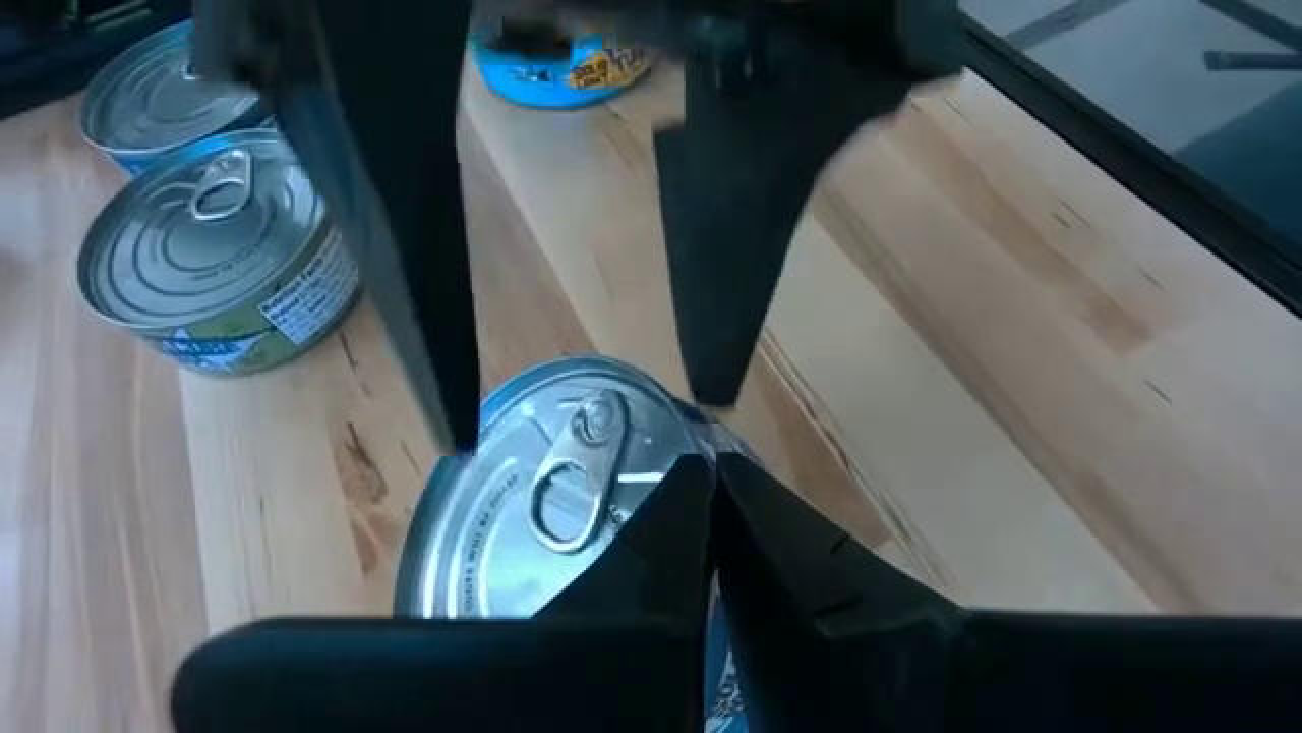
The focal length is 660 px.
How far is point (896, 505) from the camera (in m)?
0.175
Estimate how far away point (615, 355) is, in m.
0.210
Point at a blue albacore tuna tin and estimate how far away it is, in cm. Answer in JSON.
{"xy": [517, 520], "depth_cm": 13.4}
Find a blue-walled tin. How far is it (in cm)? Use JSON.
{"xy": [572, 82], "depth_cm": 26.2}
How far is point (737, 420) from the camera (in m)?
0.194
